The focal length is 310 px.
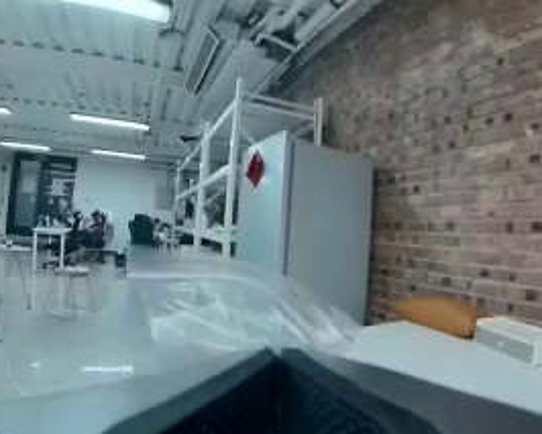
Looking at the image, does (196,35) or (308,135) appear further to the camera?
(196,35)

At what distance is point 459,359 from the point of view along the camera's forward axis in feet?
2.555

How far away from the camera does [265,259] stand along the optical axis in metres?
1.368

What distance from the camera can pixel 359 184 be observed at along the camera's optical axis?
4.929 ft

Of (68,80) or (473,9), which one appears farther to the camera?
(68,80)

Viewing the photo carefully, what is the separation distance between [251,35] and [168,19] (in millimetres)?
732

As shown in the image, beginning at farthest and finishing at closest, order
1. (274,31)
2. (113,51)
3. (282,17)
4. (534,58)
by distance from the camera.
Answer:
(113,51) → (274,31) → (282,17) → (534,58)

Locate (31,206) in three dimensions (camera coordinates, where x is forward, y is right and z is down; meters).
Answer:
(4.306, -3.877, -0.107)

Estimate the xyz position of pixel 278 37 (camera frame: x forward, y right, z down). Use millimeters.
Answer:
(2173, 45, -1405)

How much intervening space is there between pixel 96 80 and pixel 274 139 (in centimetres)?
358.5

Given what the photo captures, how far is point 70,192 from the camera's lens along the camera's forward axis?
4.465 meters

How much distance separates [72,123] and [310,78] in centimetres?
397.4

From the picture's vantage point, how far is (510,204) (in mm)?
938

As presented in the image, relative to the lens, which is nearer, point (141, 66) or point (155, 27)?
point (155, 27)

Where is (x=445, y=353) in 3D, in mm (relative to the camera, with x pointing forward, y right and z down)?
(832, 531, 432)

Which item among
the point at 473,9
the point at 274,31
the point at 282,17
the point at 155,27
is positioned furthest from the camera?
the point at 155,27

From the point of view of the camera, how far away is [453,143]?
3.854ft

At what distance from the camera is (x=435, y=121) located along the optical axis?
126.4 centimetres

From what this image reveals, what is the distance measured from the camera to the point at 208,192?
2878 millimetres

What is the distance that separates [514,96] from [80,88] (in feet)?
16.132

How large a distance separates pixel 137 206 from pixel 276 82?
3092 mm

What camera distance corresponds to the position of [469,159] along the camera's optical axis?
1102 millimetres

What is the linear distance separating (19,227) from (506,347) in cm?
597.4
